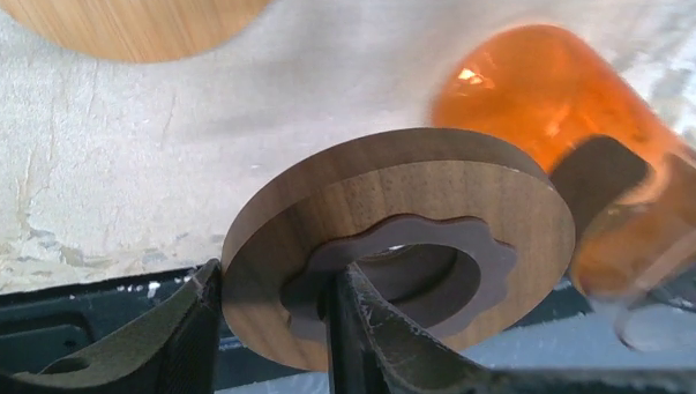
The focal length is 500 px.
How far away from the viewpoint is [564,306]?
15.95 inches

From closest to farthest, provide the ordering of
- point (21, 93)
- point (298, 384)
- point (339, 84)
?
1. point (21, 93)
2. point (339, 84)
3. point (298, 384)

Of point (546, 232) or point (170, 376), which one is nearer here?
point (170, 376)

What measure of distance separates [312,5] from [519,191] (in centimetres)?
12.6

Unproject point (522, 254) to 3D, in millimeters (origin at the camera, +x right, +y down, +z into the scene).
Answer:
(48, 16, 141)

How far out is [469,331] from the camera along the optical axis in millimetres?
165

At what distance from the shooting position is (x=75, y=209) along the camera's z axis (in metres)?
0.228

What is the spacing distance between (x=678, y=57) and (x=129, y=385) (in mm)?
326

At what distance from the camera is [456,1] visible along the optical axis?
0.735ft

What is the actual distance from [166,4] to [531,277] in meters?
0.154

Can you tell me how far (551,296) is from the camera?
391 millimetres

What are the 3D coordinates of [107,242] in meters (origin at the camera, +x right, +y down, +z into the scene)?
(-0.123, 0.023, 0.245)

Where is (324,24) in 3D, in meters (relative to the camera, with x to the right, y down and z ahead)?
(-0.010, -0.074, 0.211)

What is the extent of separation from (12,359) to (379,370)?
0.275 metres

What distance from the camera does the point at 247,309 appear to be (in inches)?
5.31

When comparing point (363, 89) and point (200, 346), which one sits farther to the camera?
point (363, 89)

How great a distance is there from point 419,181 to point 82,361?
0.245 ft

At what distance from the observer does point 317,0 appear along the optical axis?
203 mm

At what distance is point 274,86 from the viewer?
22.1 cm

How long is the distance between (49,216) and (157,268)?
63 mm

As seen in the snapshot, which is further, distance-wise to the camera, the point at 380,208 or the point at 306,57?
the point at 306,57

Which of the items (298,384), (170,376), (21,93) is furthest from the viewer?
(298,384)

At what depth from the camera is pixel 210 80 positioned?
210mm
